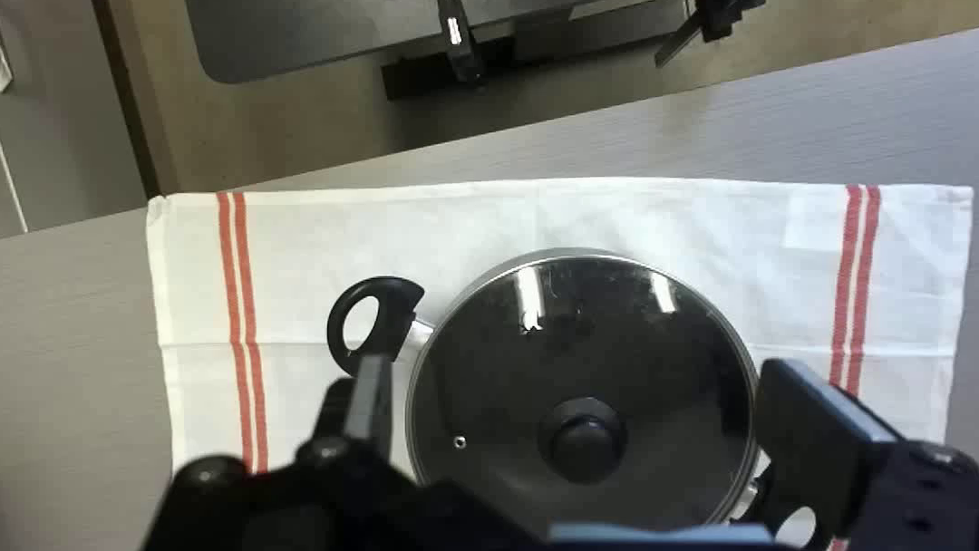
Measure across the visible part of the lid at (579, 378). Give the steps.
True size ~ 20.5 cm
Edge pixels: (578, 249), (582, 522)
Apparent size = sqrt((582 - 578)**2 + (522 - 249)**2) = 273 px
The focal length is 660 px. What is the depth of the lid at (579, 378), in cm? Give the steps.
Distance = focal length * true size / apparent size = 660 * 20.5 / 273 = 49.6 cm
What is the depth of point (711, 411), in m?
0.460
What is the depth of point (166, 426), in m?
0.663
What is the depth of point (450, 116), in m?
1.394
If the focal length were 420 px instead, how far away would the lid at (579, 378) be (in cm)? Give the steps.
Distance = focal length * true size / apparent size = 420 * 20.5 / 273 = 31.5 cm
